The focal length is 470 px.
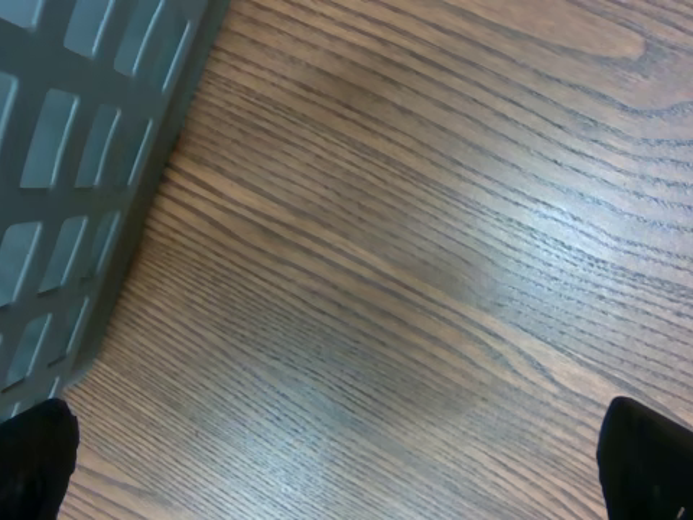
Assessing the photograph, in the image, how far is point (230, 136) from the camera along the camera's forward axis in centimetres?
21.4

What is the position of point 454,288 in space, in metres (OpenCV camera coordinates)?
(0.047, 0.012, 0.208)

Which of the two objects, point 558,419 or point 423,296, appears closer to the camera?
point 558,419

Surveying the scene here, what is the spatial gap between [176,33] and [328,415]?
177 millimetres

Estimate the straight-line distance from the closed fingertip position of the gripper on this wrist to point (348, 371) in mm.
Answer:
124

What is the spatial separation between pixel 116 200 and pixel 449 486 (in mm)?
195

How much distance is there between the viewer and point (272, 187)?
214mm

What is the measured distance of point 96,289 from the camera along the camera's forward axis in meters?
0.207

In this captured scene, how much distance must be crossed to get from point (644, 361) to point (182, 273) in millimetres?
209

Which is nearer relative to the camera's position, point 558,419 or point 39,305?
point 558,419

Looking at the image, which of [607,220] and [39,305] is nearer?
[39,305]

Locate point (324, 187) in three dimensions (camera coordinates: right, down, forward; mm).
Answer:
(-10, -33, 211)

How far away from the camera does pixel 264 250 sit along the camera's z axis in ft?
0.713

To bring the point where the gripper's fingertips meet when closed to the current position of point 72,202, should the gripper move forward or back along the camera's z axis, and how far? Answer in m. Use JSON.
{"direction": "forward", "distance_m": 0.066}

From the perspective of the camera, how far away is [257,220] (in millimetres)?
216

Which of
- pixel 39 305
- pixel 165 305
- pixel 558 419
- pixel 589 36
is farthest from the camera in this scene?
pixel 165 305

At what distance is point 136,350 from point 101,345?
0.020m

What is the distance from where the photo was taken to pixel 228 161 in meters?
0.216

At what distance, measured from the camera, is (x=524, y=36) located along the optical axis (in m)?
0.195

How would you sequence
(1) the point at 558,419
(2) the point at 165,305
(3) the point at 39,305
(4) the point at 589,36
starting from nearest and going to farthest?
1. (1) the point at 558,419
2. (3) the point at 39,305
3. (4) the point at 589,36
4. (2) the point at 165,305

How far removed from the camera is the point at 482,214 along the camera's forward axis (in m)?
0.203

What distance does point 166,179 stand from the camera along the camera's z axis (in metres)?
0.221

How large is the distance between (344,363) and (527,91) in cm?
14.1

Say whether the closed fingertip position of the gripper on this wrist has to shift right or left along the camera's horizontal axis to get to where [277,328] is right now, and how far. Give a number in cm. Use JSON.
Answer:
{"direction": "left", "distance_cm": 2.7}

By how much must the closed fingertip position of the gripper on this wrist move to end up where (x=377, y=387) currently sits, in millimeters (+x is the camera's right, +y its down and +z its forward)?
(19, 25, 122)

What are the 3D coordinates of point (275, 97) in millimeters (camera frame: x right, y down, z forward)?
(-32, -73, 210)

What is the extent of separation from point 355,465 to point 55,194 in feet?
0.563
